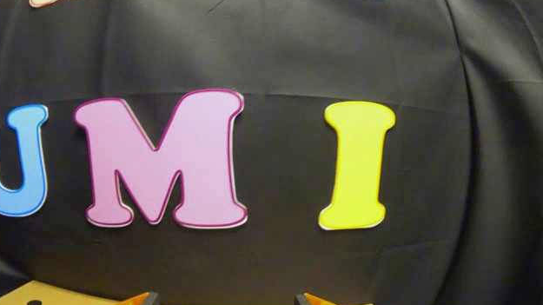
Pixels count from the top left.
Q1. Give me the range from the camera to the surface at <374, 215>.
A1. Approx. 59.2cm

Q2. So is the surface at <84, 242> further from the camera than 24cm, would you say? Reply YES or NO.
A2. YES

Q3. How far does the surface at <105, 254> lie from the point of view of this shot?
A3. Approx. 53.3cm

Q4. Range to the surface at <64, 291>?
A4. Approx. 58.1cm

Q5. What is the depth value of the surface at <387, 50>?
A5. Approx. 58.3cm

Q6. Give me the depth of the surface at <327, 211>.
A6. Approx. 57.7cm

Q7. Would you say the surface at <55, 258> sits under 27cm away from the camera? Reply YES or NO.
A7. NO

